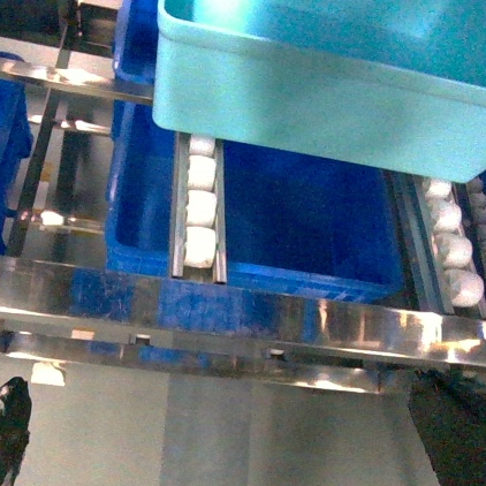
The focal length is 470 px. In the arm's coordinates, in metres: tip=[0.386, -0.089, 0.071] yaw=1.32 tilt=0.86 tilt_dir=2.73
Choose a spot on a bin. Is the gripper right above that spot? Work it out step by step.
Bin: pixel (348, 69)
Going straight down, the gripper lands at: (117, 430)
Error right in the picture: about 0.132 m
Error up in the picture: about 0.223 m
Picture right, in the arm's axes = (cos(yaw), sin(yaw)) = (cos(1.32), sin(1.32)) = (0.248, 0.969)
Picture up, in the arm's axes = (-sin(yaw), cos(yaw)) = (-0.969, 0.248)
Move = error right * picture right + error up * picture up = 0.132 * (0.248, 0.969) + 0.223 * (-0.969, 0.248) = (-0.183, 0.183) m
Target = tip + move = (0.386, -0.089) + (-0.183, 0.183) = (0.203, 0.094) m
Length of the move = sqrt((-0.183)^2 + 0.183^2) = 0.259 m
Lined up (within 0.02 m)? 0.259 >= 0.02, so no
